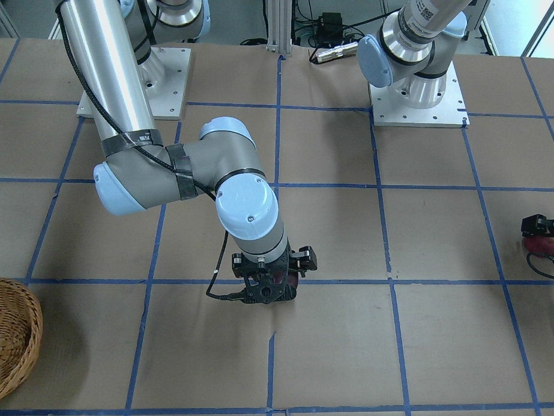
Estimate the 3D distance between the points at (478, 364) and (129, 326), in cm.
66.7
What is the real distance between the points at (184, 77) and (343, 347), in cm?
80.5
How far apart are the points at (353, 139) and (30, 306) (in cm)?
76.4
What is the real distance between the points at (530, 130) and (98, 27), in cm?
101.8
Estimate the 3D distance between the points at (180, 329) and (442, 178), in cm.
67.6
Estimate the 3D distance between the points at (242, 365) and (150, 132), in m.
0.444
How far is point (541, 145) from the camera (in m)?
1.067
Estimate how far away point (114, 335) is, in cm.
78.7
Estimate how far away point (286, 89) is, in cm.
112.2
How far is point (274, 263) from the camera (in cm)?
66.1
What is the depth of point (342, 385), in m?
0.760
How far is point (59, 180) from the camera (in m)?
0.947
